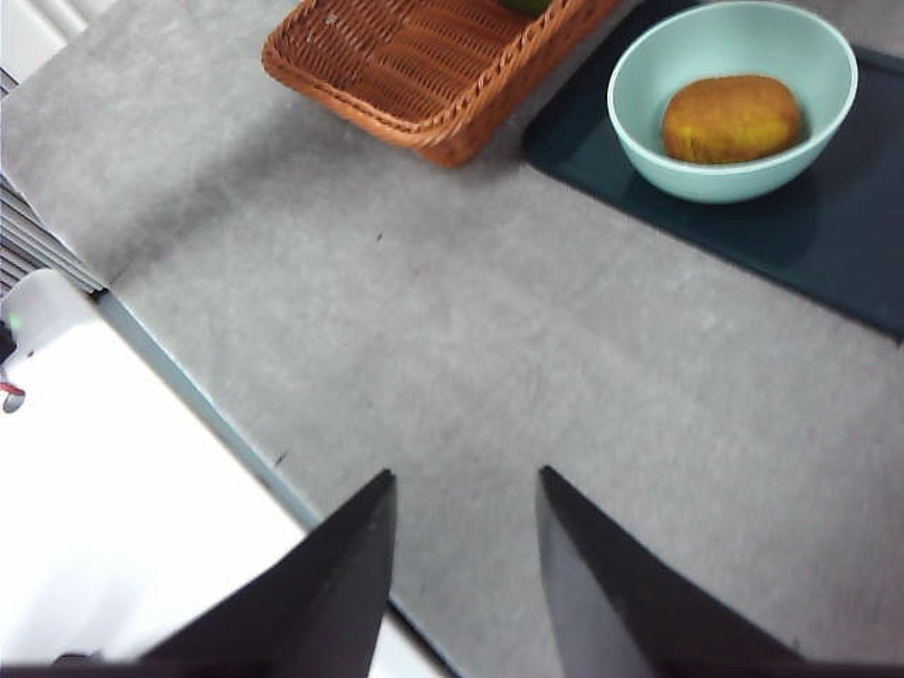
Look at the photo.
- Relative move from jaws to the brown-orange fruit at (732, 120)?
A. 13.9 centimeters right, then 5.7 centimeters up, then 24.6 centimeters forward
B. 13.9 centimeters right, then 5.7 centimeters down, then 24.6 centimeters forward
C. 13.9 centimeters left, then 5.7 centimeters down, then 24.6 centimeters forward
D. 13.9 centimeters left, then 5.7 centimeters up, then 24.6 centimeters forward
- A
- Tell me how far into the scene the dark rectangular plate at (834, 212) sits, measured from the camera.
A. 34.2 centimeters
B. 21.0 centimeters
- A
- Which side of the fingers is the dark rectangular plate at (834, 212) on, and how far over?
A. 19.8 centimeters left
B. 19.8 centimeters right
- B
- Tell me how far the end effector's fingertips are from the wicker basket at (408, 58).
A. 15.8 centimeters
B. 26.4 centimeters
C. 44.2 centimeters
D. 9.5 centimeters
- C
- Sideways and up-down adjustment to point the claw at the teal-green bowl at (706, 43)?
A. 14.0 centimeters left, then 9.7 centimeters up
B. 14.0 centimeters left, then 9.7 centimeters down
C. 14.0 centimeters right, then 9.7 centimeters down
D. 14.0 centimeters right, then 9.7 centimeters up
- D
- Measured only along the gripper's pointing direction, how far away from the fingertips is the teal-green bowl at (706, 43)?
A. 7.6 centimeters
B. 30.0 centimeters
C. 15.1 centimeters
- B
- Work out whether, in its camera frame, the gripper shifts up or down to point straight at the dark rectangular plate at (834, 212).
A. down
B. up
- B
